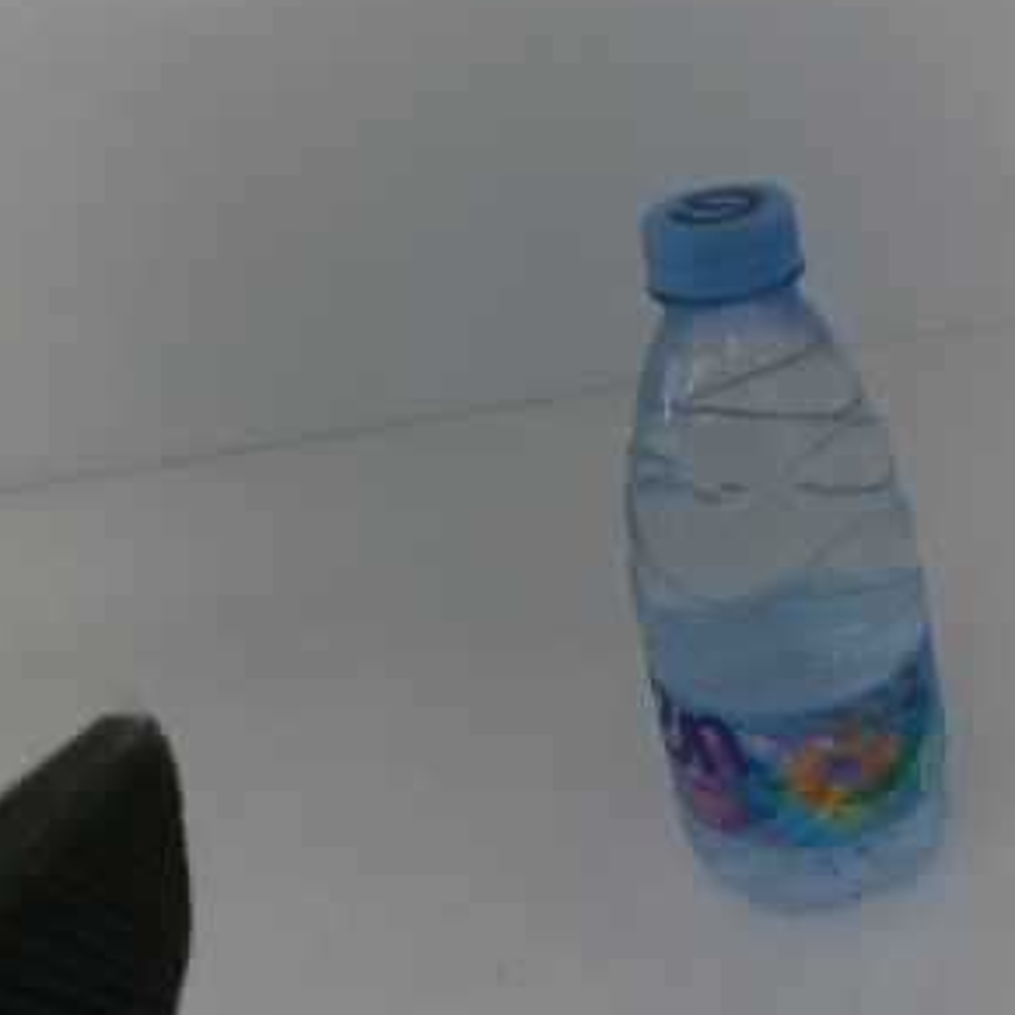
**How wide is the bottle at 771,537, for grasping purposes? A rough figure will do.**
roughly 6 cm

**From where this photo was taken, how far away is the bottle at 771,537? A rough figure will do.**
Around 33 cm.

